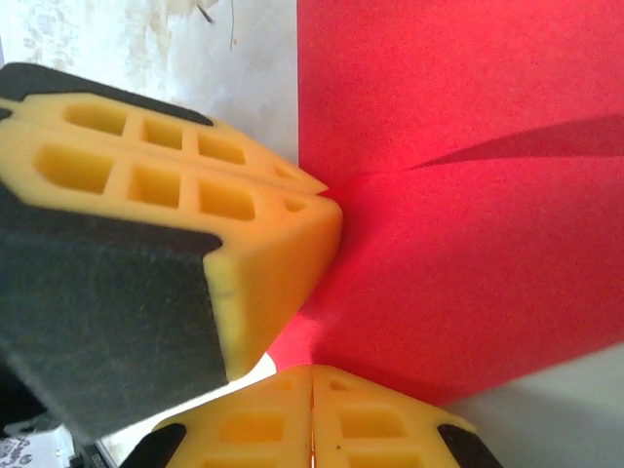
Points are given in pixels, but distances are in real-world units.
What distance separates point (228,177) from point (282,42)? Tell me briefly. ~1.9 inches
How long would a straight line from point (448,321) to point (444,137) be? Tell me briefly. I'd say 1.3 inches.
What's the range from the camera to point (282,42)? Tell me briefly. Approximately 3.8 inches.
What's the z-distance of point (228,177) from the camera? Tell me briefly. It's roughly 2.7 inches from the lens.
